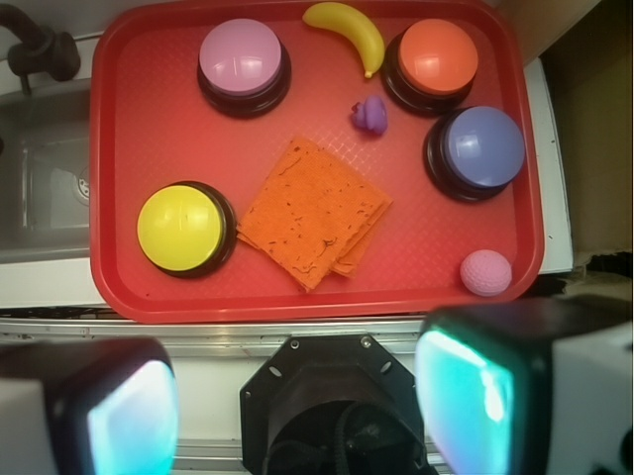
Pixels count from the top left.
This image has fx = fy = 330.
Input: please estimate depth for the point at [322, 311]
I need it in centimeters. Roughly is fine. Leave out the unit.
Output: 29
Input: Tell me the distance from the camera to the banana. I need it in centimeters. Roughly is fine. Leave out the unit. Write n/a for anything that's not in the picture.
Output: 30
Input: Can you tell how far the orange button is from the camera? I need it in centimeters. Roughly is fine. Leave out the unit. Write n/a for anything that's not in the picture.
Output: 28
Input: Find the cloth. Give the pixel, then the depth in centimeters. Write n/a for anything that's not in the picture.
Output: [314, 213], 29 cm
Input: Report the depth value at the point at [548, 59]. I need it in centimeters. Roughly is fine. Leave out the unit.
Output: 32
